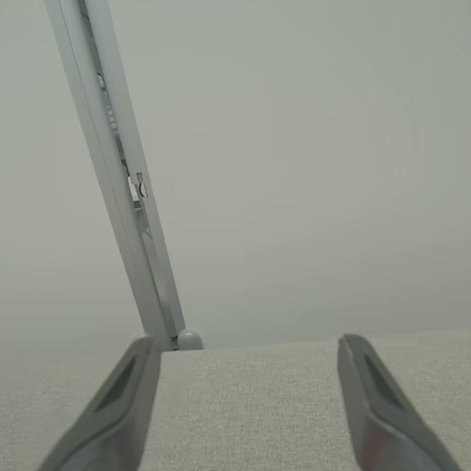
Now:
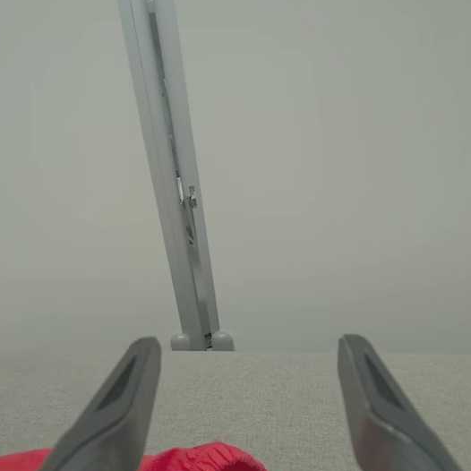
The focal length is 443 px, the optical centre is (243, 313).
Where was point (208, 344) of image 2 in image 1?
[174, 346]
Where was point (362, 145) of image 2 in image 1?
[320, 116]
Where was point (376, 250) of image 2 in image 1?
[345, 230]
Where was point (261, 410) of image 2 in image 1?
[222, 415]
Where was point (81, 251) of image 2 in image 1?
[25, 255]
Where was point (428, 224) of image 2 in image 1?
[397, 197]
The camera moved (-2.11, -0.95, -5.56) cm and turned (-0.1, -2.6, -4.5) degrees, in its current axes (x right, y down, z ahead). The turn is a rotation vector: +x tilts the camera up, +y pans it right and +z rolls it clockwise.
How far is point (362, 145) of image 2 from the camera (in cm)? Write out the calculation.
Same point in image 1: (320, 116)
Lens distortion: small
With the camera's turn undone = (320, 116) rotated by (0.1, 2.6, 4.5) degrees = (356, 121)
Parallax in y = 121 - 145 = -24 px
Pixels from centre = 121 - 313 = -192 px
Depth = (focal length × move down - pixels from centre × move ahead) / parallax = (443 × (-0.95) - (-192) × (-5.56)) / (-24) = (-420.85 - 1067.52) / (-24) = -1488.37 / (-24) = 62.0 cm
